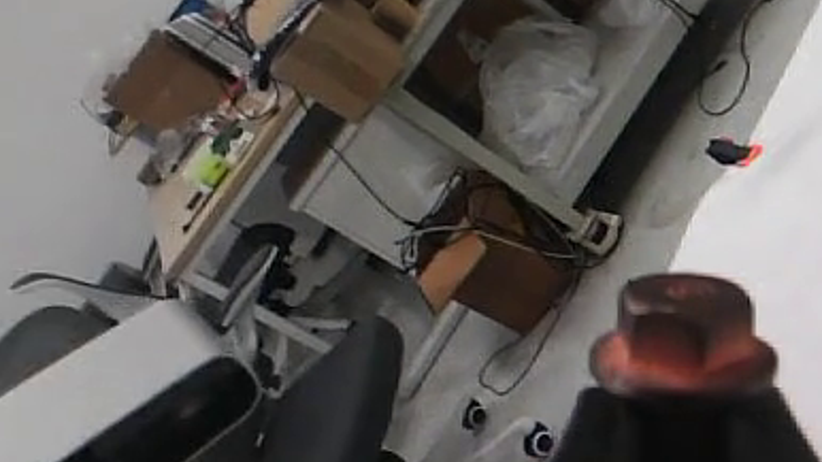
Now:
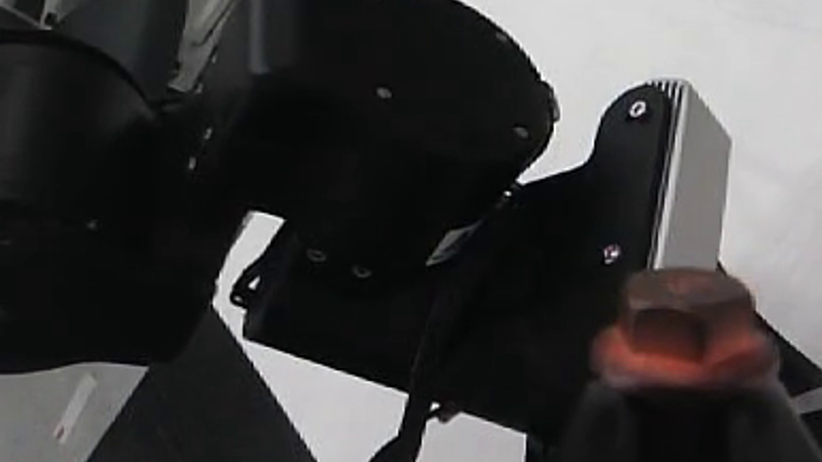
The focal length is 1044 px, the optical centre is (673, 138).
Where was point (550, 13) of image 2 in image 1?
hidden
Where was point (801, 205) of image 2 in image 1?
out of view
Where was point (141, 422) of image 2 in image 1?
out of view
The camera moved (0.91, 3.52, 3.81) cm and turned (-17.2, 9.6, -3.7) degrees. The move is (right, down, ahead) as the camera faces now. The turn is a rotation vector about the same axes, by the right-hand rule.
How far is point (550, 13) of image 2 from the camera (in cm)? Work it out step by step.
In image 1: hidden, so can't triangulate
Depth by eye ~ 59.9 cm
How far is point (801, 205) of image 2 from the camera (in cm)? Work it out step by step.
In image 1: out of view, so can't triangulate
Depth by eye ~ 42.8 cm
